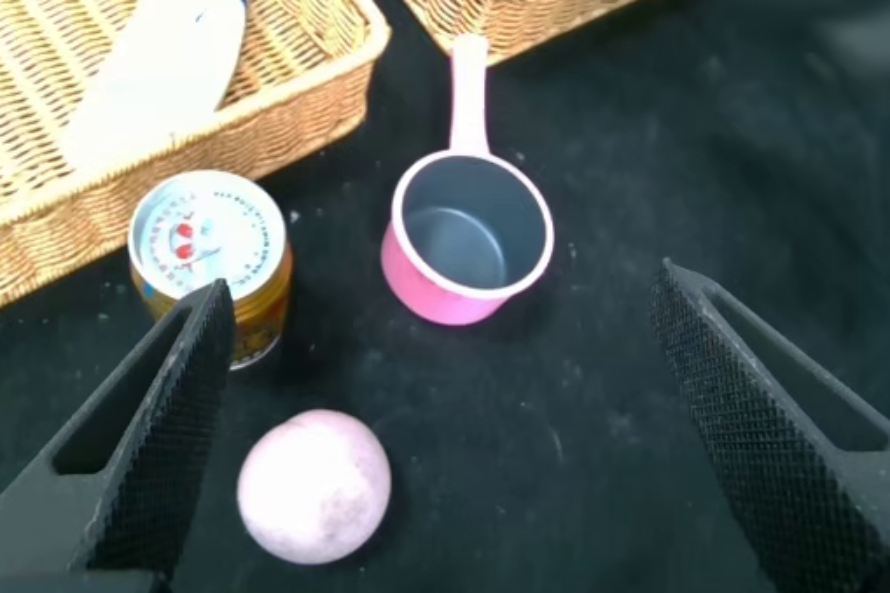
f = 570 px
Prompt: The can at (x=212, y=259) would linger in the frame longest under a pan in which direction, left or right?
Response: left

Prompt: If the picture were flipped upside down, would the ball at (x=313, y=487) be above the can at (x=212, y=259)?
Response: yes

